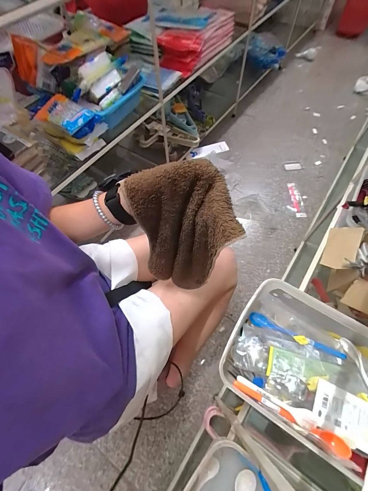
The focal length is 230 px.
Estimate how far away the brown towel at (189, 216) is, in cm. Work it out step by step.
Edges: (156, 166), (200, 286)
Actual size ≈ 21.6 cm
Apparent size = sqrt((200 - 156)^2 + (286 - 166)^2) = 128 px
Distance from the camera = focal length * actual size / apparent size = 230 * 21.6 / 128 = 38.8 cm
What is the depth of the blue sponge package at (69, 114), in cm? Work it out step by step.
Edges: (44, 104), (94, 129)
Actual size ≈ 16.9 cm
Apparent size = sqrt((94 - 44)^2 + (129 - 104)^2) = 56 px
Distance from the camera = focal length * actual size / apparent size = 230 * 16.9 / 56 = 69.4 cm
